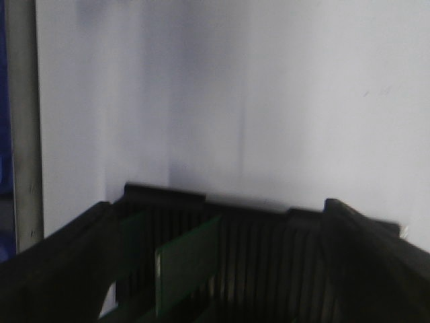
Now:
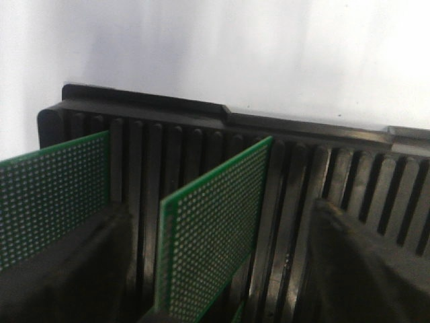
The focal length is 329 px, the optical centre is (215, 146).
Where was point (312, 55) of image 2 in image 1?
[248, 169]
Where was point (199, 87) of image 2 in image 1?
[192, 184]
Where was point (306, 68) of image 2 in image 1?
[245, 175]
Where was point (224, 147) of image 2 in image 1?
[198, 220]
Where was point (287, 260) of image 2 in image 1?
[235, 280]
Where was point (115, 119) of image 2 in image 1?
[147, 206]
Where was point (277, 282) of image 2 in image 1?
[231, 292]
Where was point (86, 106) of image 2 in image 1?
[134, 198]
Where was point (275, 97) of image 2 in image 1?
[231, 190]
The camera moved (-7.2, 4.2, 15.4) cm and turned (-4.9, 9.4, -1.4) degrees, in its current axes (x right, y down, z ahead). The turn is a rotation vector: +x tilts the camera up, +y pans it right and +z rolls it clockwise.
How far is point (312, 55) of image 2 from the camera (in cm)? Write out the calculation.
In image 1: (248, 169)
Lens distortion: small
Without the rotation = (248, 169) rotated by (4.9, -9.4, 1.4) degrees = (194, 141)
Disparity in x = 194 - 312 = -118 px
Pixels from centre = 194 - 215 = -21 px
Depth = (focal length * move right - pixels from centre * move ahead) / disparity = (329 * (-7.2) - (-21) * 15.4) / (-118) = (-2368.8 - (-323.4)) / (-118) = -2045.4 / (-118) = 17.3 cm
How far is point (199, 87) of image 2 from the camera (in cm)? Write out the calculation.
In image 1: (192, 184)
Lens distortion: small
Without the rotation = (192, 184) rotated by (4.9, -9.4, 1.4) degrees = (136, 155)
Disparity in y = 155 - 87 = 68 px
Pixels from centre = 155 - 146 = 9 px
Depth = (focal length * move down - pixels from centre * move ahead) / disparity = (329 * 4.2 - 9 * 15.4) / 68 = (1381.8 - 138.6) / 68 = 1243.2 / 68 = 18.3 cm
